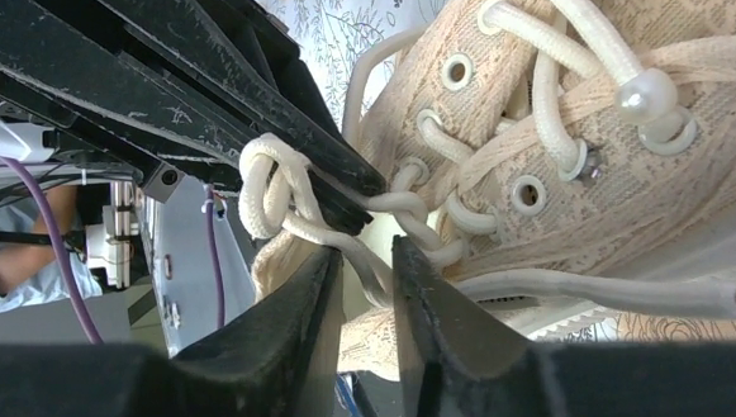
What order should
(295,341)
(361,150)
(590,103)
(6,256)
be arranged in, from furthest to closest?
(6,256) → (361,150) → (590,103) → (295,341)

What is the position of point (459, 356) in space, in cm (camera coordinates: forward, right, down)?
(6.9, 1.1, 1.8)

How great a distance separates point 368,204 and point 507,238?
37 mm

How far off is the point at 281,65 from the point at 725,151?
143 millimetres

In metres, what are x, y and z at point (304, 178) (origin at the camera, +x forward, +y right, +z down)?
(0.130, -0.015, -0.007)

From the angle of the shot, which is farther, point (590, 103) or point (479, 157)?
point (479, 157)

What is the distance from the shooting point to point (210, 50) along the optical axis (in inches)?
5.35

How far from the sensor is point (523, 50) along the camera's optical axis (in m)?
0.115

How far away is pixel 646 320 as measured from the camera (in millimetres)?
157

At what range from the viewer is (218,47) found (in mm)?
136

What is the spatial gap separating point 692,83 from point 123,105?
4.95 inches

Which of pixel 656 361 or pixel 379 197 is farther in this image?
pixel 379 197

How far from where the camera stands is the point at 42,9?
0.421 ft

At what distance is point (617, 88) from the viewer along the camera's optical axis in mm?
92

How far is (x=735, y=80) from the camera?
3.33 inches

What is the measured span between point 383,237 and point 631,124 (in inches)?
2.83

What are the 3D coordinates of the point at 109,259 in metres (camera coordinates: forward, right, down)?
(1.361, -0.640, 0.124)

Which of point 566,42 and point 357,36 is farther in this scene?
point 357,36

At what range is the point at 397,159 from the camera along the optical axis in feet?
0.466

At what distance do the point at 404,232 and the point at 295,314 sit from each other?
0.063 m

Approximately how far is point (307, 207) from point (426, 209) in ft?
0.094

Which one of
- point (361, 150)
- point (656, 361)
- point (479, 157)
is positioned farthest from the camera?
point (361, 150)

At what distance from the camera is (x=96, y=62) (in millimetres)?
134
